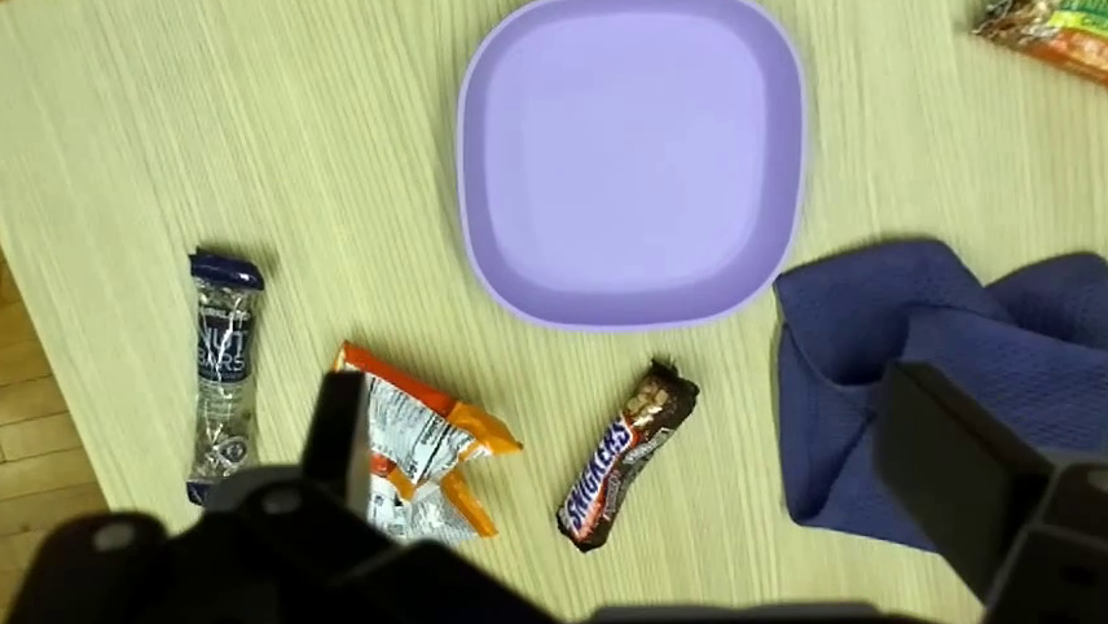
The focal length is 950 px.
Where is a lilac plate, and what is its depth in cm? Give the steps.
Location: (633, 152)
Edge pixels: (456, 157), (804, 157)
Span in pixels = 804 - 456 = 348 px
Actual span ≈ 18.6 cm
Distance from the camera = focal length * actual span / span in pixels = 950 * 18.6 / 348 = 50.8 cm
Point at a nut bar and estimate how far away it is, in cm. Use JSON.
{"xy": [223, 372], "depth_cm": 55.6}
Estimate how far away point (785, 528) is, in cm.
59.5
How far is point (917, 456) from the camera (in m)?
0.149
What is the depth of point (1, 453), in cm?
141.0
